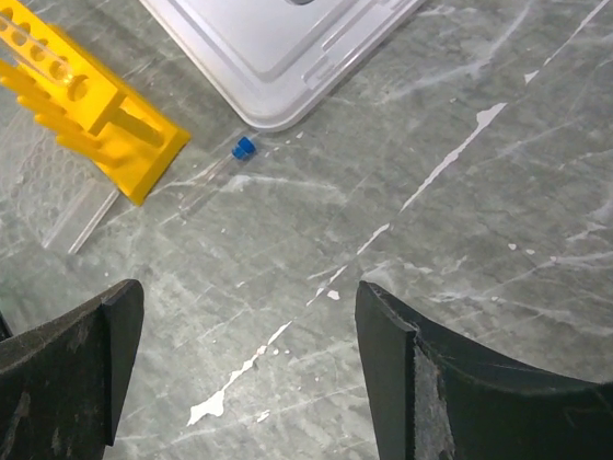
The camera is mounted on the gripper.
Quick one: depth of the spot at x=612, y=211?
Options: 0.208 m | 0.303 m
0.303 m
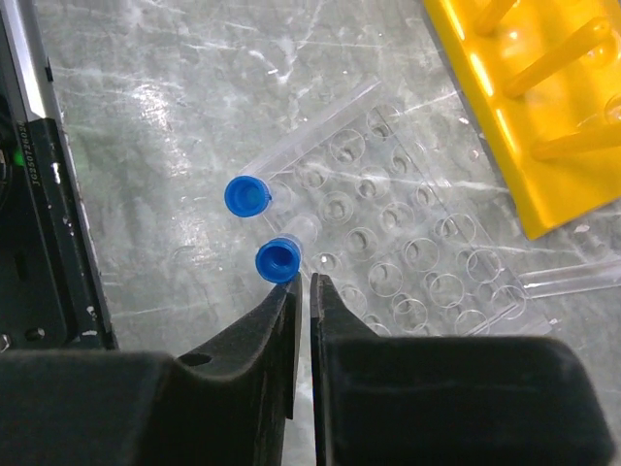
Quick one: depth of the spot at x=561, y=140?
Options: 0.171 m | 0.291 m | 0.495 m
0.171 m
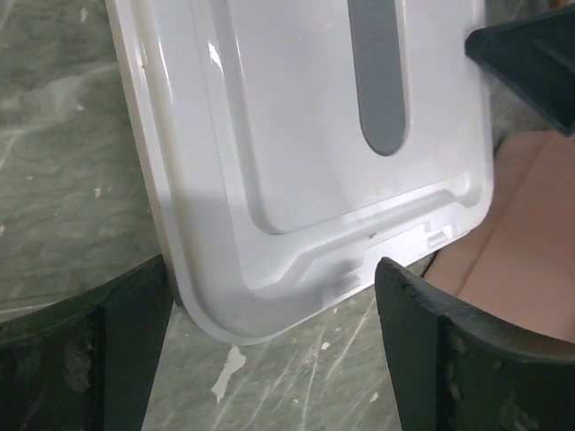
Quick one: depth of the spot at x=474, y=166?
Options: 0.083 m | 0.164 m | 0.117 m | 0.231 m
0.231 m
